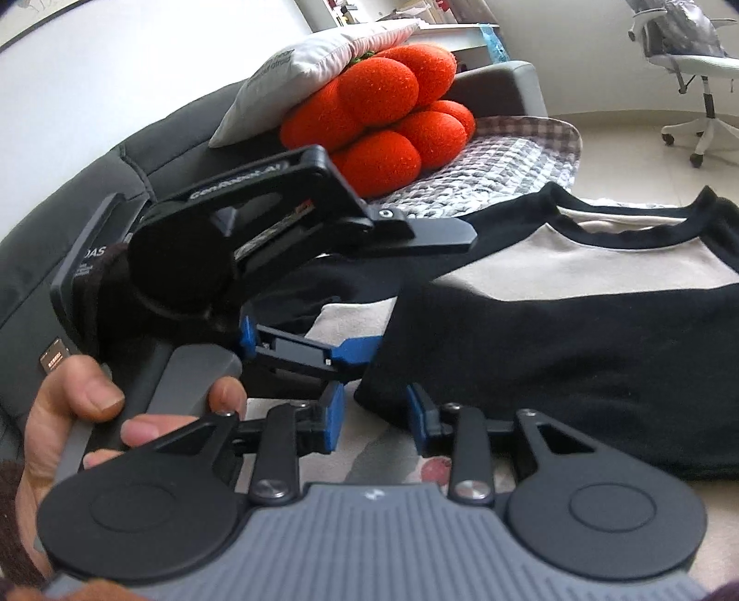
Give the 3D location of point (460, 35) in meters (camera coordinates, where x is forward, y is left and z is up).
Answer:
(1.096, -0.385, 1.172)

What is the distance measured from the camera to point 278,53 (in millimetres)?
444

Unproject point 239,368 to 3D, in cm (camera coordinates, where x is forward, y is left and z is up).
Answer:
(14.3, 5.8, -2.6)

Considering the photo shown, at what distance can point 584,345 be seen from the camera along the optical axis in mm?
149

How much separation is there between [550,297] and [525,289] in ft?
0.061

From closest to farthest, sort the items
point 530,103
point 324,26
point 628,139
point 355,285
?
point 355,285
point 530,103
point 324,26
point 628,139

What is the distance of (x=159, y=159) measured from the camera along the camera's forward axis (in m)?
0.618

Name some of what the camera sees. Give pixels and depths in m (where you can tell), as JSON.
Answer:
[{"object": "folded black sleeve", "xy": [578, 365], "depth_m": 0.143}, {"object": "dark sofa", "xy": [69, 194]}, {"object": "office chair", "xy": [693, 70]}, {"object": "orange plush cushion", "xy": [393, 107], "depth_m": 0.462}, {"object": "white pillow", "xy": [314, 51], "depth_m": 0.418}, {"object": "raglan shirt", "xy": [578, 259], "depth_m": 0.197}]

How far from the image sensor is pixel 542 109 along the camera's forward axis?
59.8 centimetres

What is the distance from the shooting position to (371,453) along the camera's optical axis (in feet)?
0.516

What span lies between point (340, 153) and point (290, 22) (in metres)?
0.985

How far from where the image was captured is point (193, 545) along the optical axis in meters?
0.039

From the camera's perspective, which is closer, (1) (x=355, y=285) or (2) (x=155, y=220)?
(2) (x=155, y=220)

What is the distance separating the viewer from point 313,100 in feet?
1.570

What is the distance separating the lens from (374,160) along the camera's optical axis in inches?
19.24

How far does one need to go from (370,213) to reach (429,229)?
23mm

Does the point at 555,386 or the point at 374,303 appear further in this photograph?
the point at 374,303

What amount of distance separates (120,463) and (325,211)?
9.4cm
